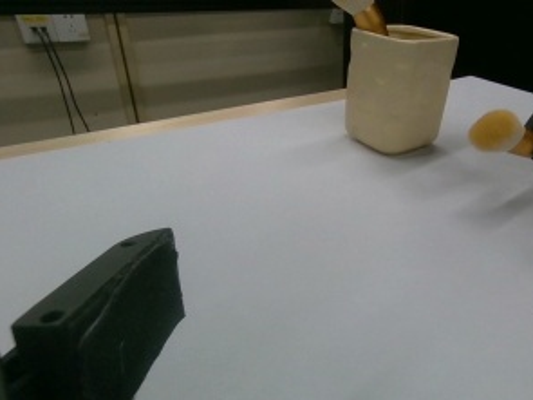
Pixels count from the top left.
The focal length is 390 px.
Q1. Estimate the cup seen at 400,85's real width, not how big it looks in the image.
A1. 3.9 in.

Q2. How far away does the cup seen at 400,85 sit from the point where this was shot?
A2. 13.8 in.

